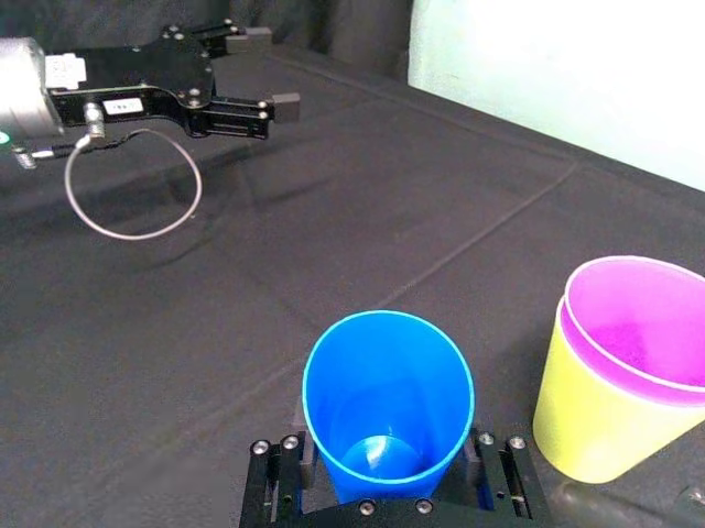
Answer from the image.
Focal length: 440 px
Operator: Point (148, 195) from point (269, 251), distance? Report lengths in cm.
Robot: 15.2
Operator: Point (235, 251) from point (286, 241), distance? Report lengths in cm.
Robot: 4.1
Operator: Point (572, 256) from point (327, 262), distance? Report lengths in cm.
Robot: 18.1
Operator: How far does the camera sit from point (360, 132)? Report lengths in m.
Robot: 0.485
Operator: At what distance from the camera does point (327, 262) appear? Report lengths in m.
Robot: 0.324
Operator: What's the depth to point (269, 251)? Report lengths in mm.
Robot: 335
